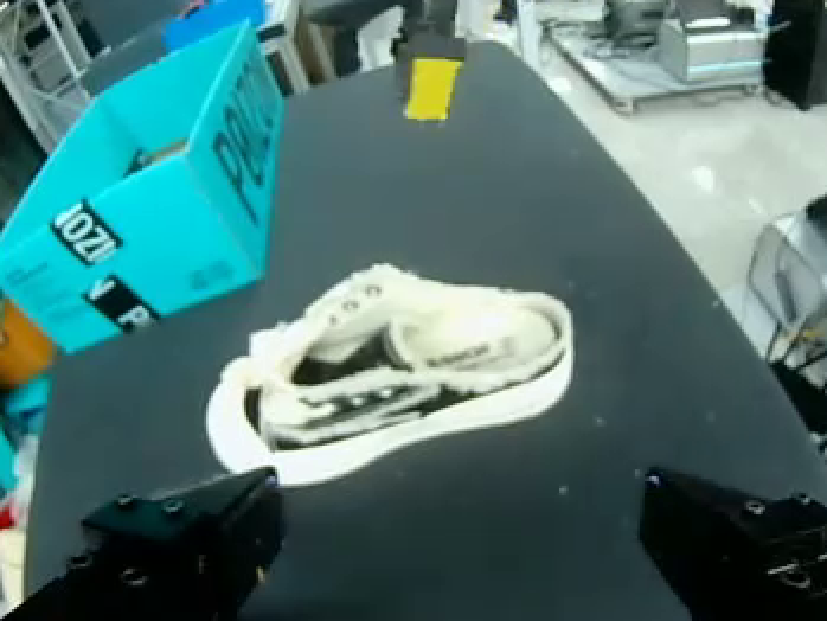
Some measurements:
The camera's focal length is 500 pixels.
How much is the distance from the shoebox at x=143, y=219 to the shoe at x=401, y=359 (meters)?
about 0.270 meters
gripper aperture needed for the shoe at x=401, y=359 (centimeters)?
about 11.4 centimeters
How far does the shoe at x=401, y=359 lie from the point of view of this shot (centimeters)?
about 30.4 centimeters
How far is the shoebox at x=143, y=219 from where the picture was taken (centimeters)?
about 36.9 centimeters
